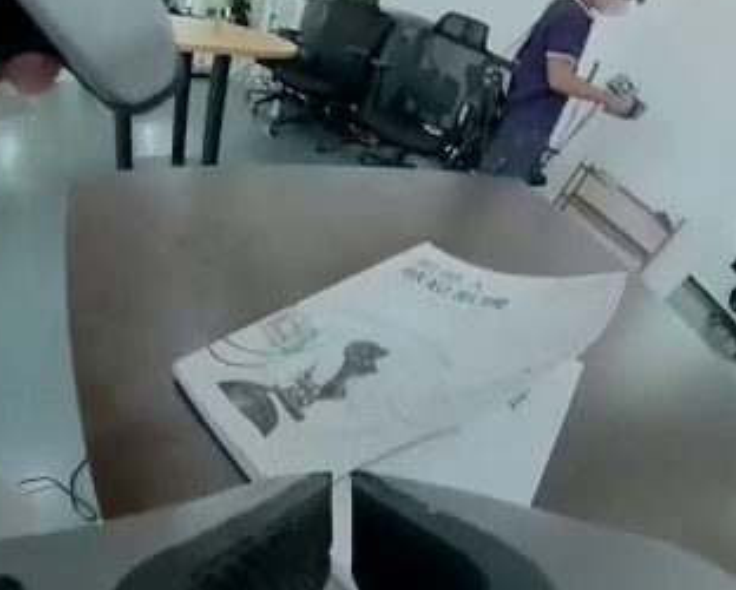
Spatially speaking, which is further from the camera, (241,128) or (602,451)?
(241,128)

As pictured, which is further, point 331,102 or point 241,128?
point 331,102

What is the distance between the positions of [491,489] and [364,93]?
2974 millimetres

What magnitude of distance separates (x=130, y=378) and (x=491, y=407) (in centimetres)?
22.4

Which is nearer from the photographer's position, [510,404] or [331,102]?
[510,404]

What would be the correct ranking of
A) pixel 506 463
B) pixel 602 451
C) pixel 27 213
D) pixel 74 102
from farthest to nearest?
pixel 74 102 > pixel 27 213 > pixel 602 451 > pixel 506 463

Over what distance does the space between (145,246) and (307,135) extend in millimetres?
2756

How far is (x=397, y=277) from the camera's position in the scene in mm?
301

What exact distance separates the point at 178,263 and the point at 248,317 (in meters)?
0.07

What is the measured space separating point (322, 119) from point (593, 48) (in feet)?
7.00

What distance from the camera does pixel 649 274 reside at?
6.532 ft

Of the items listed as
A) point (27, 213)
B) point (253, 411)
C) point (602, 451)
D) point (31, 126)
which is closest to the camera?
point (253, 411)

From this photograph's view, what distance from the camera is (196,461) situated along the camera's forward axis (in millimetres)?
150

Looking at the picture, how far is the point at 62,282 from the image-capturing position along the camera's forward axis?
1.03 m

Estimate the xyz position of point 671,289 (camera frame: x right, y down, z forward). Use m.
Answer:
(1.979, -0.048, 1.975)

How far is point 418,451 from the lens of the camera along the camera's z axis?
0.621 ft

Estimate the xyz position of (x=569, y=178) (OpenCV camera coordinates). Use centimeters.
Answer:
(138.6, -79.8, 224.4)

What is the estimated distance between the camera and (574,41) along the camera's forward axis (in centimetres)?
111.6

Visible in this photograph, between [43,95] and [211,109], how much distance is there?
2429mm

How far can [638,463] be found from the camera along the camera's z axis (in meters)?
0.24

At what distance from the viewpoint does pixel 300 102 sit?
9.852ft

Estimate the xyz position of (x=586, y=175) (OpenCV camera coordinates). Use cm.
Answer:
(146.2, -79.4, 215.8)

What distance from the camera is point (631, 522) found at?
0.649ft
